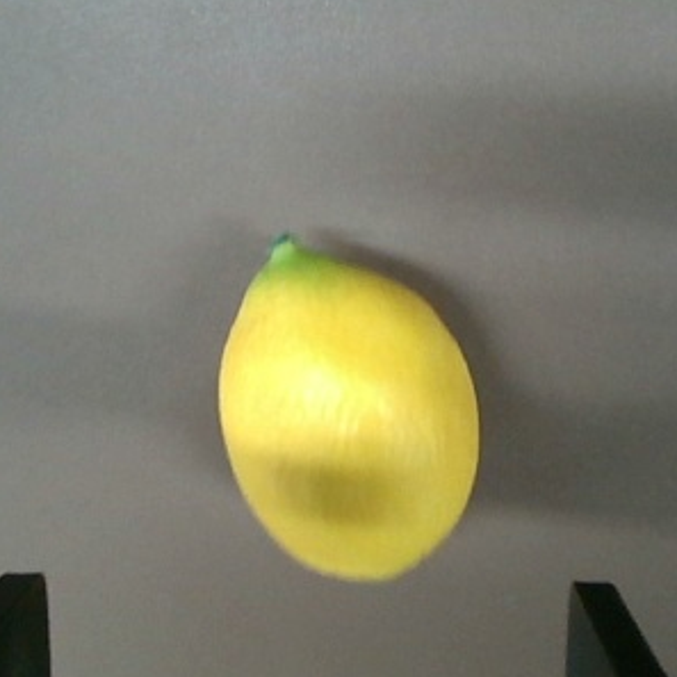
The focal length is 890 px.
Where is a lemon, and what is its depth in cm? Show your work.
Position in the image: (349, 411)
Endpoints: (291, 555), (402, 285)
Apparent span = √((402 - 291)² + (555 - 285)²) = 292 px
Real span ≈ 7.1 cm
Depth = focal length × real span / apparent span = 890 × 7.1 / 292 = 21.6 cm
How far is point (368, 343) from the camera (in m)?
0.203
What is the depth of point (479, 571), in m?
0.272
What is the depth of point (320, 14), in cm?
23.6
